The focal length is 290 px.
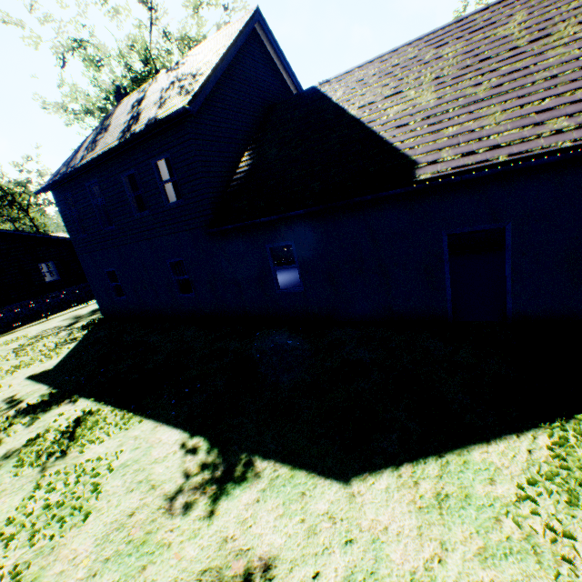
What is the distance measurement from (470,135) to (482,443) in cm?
594

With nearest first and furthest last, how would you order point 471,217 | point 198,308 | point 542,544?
point 542,544
point 471,217
point 198,308

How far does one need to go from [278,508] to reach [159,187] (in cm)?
1049

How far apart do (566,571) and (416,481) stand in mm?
1353

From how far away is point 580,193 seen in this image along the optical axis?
5.29m

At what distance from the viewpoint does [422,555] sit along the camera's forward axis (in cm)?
285

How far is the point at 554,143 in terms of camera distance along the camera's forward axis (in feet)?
16.9

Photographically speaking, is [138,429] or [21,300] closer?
[138,429]

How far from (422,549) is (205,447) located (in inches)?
133

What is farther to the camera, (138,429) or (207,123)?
(207,123)

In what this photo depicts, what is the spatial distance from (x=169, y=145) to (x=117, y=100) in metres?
12.4

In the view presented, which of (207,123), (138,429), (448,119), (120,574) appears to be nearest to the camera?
(120,574)

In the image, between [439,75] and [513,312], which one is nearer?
[513,312]

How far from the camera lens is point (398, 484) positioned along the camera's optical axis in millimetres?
3572

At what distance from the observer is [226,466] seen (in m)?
4.39

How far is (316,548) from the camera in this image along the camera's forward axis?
122 inches

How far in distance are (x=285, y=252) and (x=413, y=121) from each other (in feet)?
45.7

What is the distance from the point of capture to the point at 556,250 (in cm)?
573

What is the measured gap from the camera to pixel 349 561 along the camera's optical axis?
9.59ft

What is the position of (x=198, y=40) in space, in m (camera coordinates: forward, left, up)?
(21.64, 6.86, 18.63)

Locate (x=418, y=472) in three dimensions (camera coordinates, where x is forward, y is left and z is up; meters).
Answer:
(3.66, -1.61, -2.28)

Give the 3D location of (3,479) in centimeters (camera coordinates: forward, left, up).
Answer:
(518, 512, -336)

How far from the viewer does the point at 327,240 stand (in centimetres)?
803
